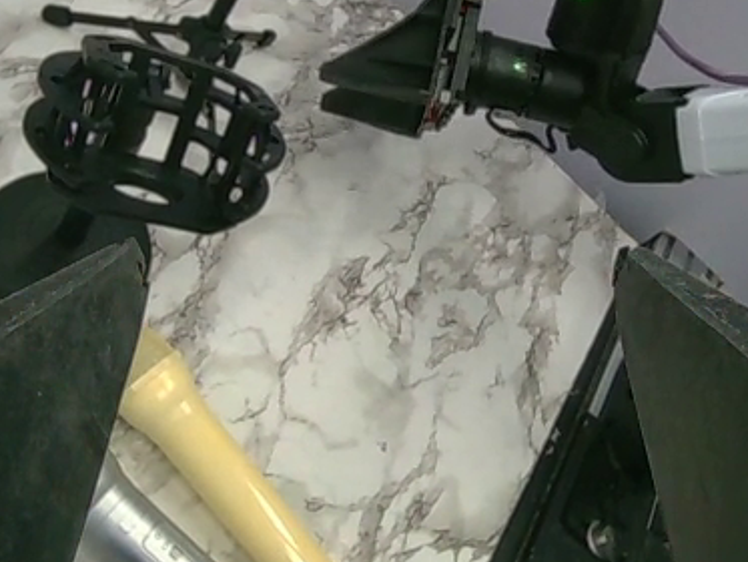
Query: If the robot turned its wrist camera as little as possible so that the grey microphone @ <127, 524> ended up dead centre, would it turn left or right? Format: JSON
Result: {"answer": "left"}
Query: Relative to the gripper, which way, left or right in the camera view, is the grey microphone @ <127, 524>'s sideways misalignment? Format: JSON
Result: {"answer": "left"}
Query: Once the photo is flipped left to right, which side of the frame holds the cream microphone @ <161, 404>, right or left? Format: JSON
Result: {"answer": "right"}
